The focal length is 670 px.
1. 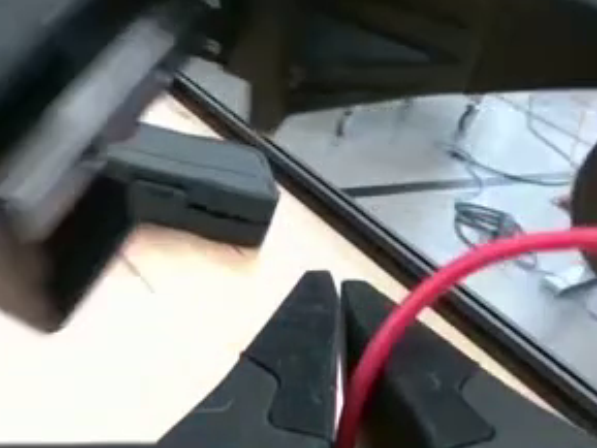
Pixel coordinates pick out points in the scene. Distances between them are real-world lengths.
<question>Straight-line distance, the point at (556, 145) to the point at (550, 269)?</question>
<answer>68.3 inches</answer>
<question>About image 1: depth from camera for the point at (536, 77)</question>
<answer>5.1 inches</answer>
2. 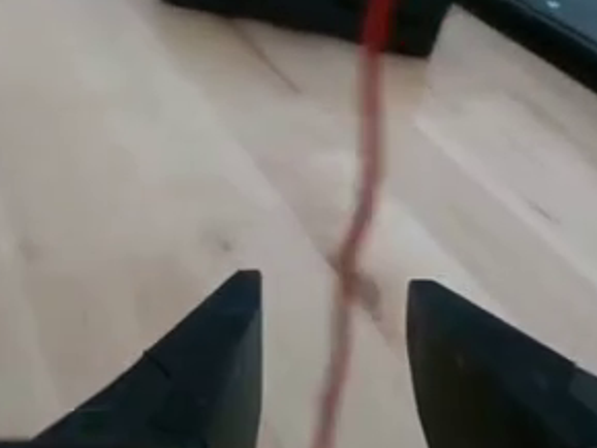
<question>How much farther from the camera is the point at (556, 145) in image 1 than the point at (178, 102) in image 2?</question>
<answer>148.3 inches</answer>
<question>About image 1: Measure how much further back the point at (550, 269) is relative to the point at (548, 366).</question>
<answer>83.9 inches</answer>
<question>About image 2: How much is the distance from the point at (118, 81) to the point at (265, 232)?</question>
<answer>4.2 inches</answer>
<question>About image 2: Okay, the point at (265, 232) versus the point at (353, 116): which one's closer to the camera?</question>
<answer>The point at (265, 232)</answer>
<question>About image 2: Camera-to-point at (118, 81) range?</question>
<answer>10.9 inches</answer>
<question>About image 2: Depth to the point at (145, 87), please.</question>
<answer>10.9 inches</answer>
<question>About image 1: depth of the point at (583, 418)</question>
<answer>15.8 inches</answer>
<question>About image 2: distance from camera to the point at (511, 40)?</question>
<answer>16.5 inches</answer>
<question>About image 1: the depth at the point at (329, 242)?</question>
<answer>19.5 inches</answer>
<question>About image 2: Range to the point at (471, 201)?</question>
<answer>10.2 inches</answer>
